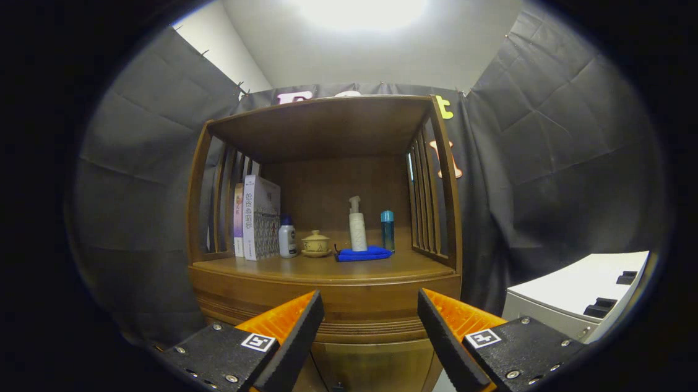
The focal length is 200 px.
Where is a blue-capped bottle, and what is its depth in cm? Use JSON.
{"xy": [387, 229], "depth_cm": 56.6}
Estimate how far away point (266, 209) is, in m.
0.522
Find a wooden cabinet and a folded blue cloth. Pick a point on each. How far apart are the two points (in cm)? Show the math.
Wooden cabinet: pixel (330, 297), depth ≈ 29.3 cm
Folded blue cloth: pixel (363, 254), depth ≈ 49.1 cm
Gap in the image plane ≈ 5.9 cm
Depth gap = 49.1 − 29.3 = 19.8 cm
Distance = √(gap in the image plane² + depth gap²) = √(5.9² + 19.8²) = 20.7 cm
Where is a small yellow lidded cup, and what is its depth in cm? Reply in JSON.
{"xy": [315, 245], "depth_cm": 53.4}
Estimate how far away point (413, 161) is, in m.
0.572
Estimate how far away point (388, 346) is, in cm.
26.8
